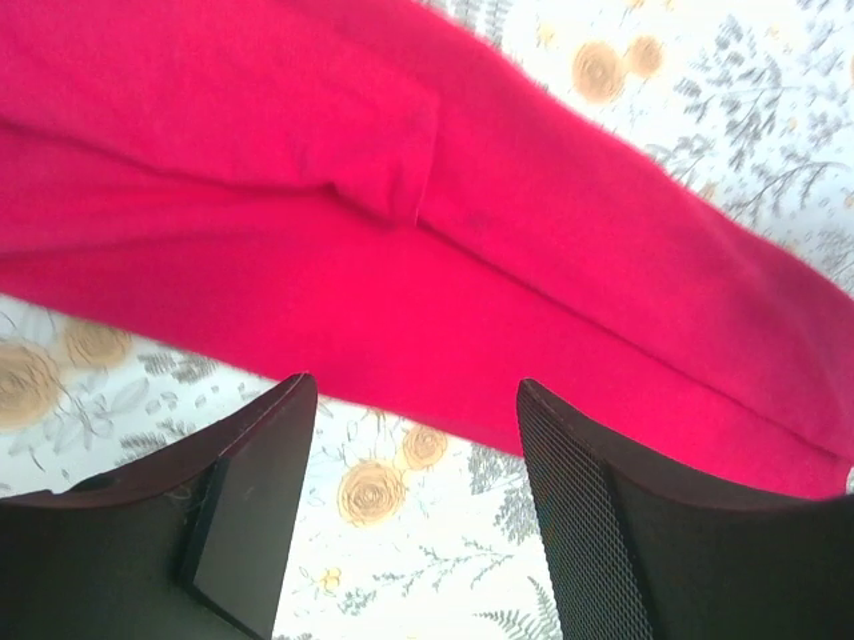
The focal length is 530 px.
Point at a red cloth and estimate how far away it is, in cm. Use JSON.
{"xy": [276, 187], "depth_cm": 26.1}
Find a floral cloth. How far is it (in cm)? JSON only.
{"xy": [416, 539], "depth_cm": 30.6}
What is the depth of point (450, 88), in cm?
27.7
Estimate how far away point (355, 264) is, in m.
0.28
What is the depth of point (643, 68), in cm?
33.4
